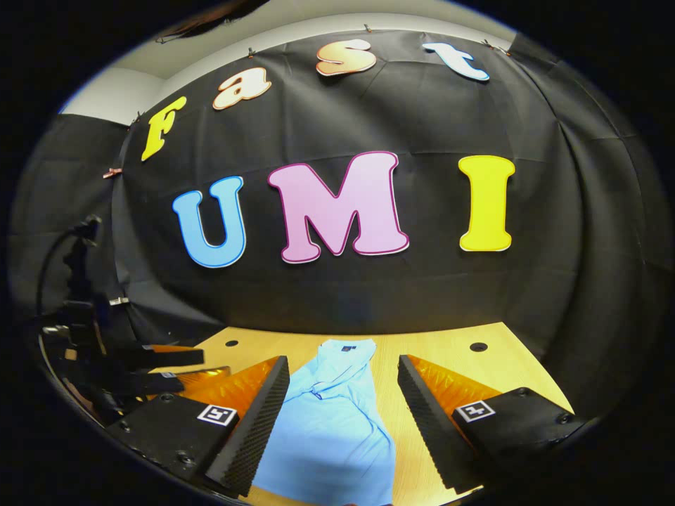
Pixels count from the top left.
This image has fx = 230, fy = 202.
Measured from the camera, the farther of the surface at column 211, row 178 and the surface at column 466, row 362 is the surface at column 211, row 178.
In this image, the depth of the surface at column 427, row 144 is roughly four hundred ninety-one millimetres.
In camera coordinates, the surface at column 187, row 145 has a depth of five hundred eighty-eight millimetres.
Relative to the camera, the surface at column 419, row 218 sits at a depth of five hundred forty-nine millimetres.
